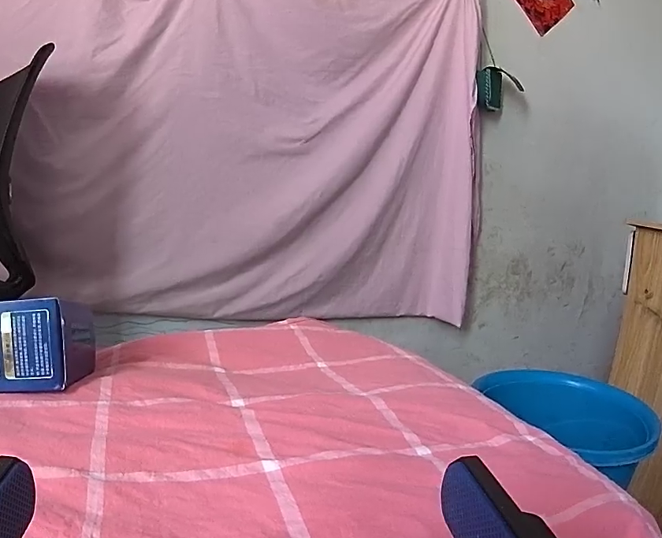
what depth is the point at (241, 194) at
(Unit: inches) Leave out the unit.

46.8

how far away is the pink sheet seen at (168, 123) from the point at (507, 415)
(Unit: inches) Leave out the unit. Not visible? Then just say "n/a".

41.0

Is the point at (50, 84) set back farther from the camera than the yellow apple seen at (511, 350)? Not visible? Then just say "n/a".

n/a

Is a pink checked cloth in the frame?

Yes.

